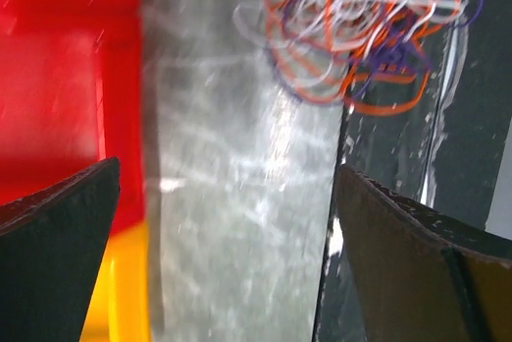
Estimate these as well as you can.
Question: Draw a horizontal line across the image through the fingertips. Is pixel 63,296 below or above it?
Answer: Below

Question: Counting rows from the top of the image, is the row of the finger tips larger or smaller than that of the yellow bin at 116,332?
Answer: Smaller

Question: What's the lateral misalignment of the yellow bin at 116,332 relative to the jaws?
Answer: Left: 70 millimeters

